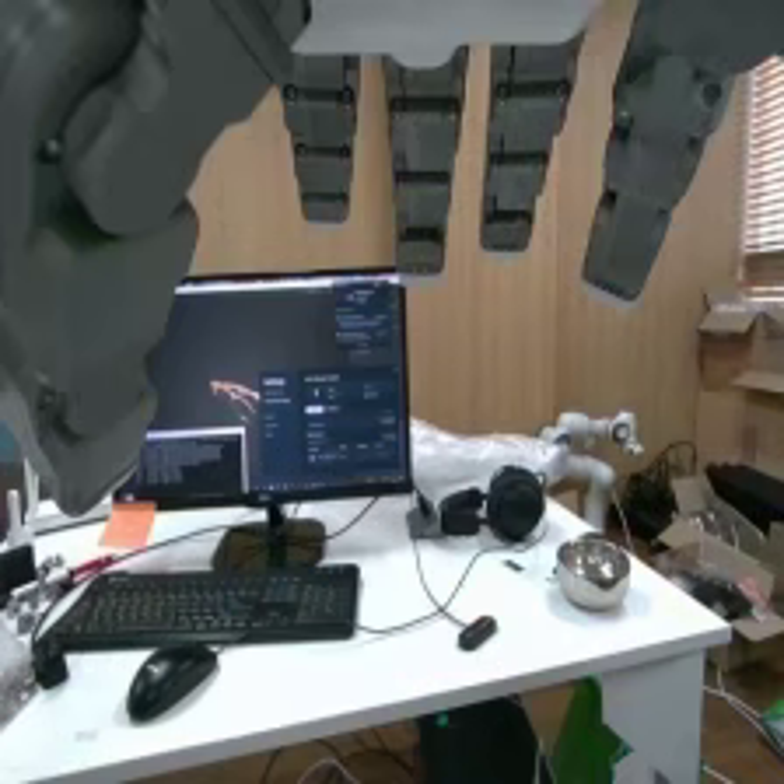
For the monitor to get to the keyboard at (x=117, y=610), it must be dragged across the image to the left.
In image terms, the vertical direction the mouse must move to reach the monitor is up.
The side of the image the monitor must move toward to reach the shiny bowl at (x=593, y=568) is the right.
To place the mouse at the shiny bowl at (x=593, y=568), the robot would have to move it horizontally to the right in the image.
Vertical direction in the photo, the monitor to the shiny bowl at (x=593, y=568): down.
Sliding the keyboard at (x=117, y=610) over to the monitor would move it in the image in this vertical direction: up.
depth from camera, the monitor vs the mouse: farther
